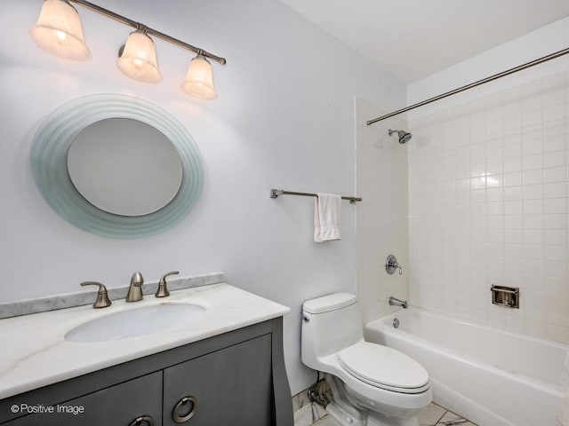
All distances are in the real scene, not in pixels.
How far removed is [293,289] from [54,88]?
1415 mm

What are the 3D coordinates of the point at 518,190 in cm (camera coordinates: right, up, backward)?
(168, 16, -186)

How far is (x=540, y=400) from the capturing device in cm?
125

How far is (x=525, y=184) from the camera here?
183 centimetres

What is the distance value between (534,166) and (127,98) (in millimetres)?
2483

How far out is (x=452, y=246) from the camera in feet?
7.16

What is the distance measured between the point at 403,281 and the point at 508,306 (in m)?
0.73

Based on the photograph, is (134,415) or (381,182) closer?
(134,415)

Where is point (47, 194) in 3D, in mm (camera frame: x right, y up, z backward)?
(-813, 63, -889)

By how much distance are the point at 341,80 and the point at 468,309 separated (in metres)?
2.05

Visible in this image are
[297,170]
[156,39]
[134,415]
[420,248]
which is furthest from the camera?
[420,248]

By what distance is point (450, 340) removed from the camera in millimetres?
2096

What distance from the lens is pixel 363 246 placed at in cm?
201

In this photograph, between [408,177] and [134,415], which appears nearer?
[134,415]

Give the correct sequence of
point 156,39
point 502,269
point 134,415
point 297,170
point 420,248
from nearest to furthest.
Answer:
point 134,415 → point 156,39 → point 297,170 → point 502,269 → point 420,248

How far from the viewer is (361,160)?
2031mm

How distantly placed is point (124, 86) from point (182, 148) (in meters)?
0.31

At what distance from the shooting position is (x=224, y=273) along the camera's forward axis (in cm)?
128

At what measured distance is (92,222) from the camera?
968 millimetres

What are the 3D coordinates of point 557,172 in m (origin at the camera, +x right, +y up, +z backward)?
(1.79, 0.27, -1.70)

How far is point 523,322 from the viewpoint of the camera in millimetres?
1816

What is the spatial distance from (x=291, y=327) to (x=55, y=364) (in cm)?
120
